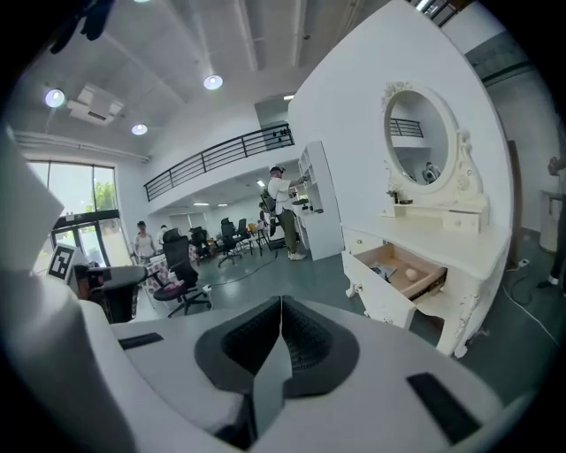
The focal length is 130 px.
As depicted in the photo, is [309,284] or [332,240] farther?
[332,240]

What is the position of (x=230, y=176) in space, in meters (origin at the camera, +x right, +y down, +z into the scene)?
(-1.683, -1.700, 3.953)

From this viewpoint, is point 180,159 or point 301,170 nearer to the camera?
point 301,170

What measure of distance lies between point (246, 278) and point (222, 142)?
4.417 metres

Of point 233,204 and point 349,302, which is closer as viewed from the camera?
point 349,302

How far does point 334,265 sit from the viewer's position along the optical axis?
184.4 cm

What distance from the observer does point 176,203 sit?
4.354 metres

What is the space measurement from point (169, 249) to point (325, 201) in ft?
8.086

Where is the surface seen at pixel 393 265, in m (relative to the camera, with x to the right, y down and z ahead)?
(0.511, 0.169, 0.504)

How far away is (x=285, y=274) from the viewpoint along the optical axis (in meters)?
1.992

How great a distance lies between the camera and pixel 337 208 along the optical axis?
6.783 ft

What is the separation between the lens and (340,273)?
159.3 centimetres

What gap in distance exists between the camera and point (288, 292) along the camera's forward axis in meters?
1.532

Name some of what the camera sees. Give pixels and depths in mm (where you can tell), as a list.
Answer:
- drawer (399, 278): 418 mm
- oval mirror (416, 133)

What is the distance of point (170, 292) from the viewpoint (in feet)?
4.001

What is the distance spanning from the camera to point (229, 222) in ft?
11.252

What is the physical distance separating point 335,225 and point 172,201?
547.0 centimetres

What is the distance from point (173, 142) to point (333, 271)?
6.657 m
